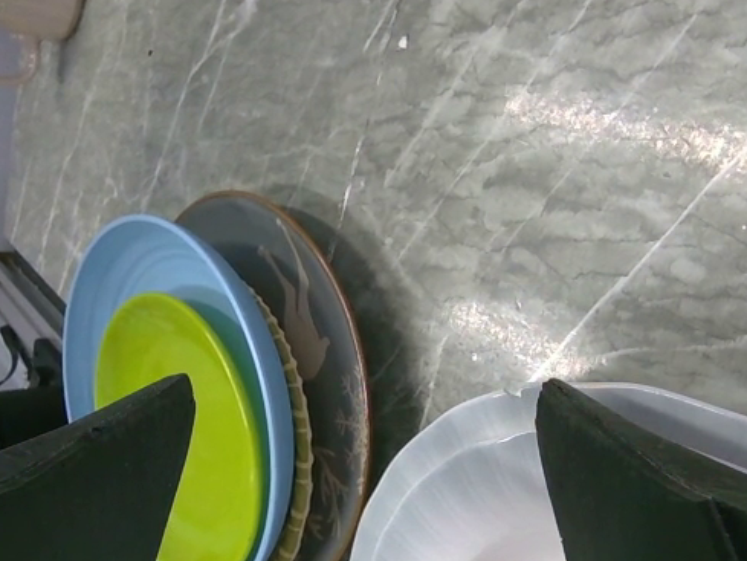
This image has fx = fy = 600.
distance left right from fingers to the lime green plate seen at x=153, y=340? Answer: 115 mm to the left.
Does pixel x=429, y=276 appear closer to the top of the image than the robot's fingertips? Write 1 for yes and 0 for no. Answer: 1.
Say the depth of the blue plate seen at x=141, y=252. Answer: 317 mm.
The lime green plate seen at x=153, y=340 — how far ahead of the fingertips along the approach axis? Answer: 110 mm.
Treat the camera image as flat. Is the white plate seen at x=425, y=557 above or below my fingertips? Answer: Below.
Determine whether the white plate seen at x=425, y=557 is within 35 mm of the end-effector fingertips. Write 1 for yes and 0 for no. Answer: 0
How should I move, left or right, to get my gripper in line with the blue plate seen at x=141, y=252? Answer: Left.
